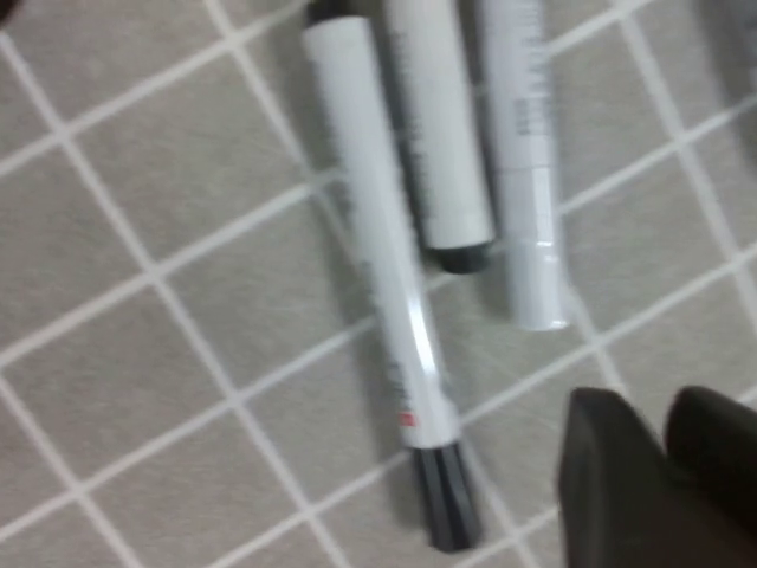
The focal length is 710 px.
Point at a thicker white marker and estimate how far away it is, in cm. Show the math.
Pixel: (435, 130)
Edge pixels: (409, 140), (475, 129)
Size in the image = √((475 − 409)² + (140 − 129)²) = 67 px
True size ≈ 1.6 cm
Distance = focal length × true size ÷ size in the image = 710 × 1.6 ÷ 67 = 17.0 cm
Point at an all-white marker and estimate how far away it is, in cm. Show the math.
Pixel: (521, 166)
Edge pixels: (495, 167), (554, 162)
Size in the image = √((554 − 495)² + (167 − 162)²) = 59 px
True size ≈ 1.5 cm
Distance = focal length × true size ÷ size in the image = 710 × 1.5 ÷ 59 = 18.1 cm
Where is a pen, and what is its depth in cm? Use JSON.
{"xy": [385, 272], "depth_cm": 17.7}
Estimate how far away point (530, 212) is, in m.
0.18
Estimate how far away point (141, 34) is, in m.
0.17
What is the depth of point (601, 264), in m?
0.20
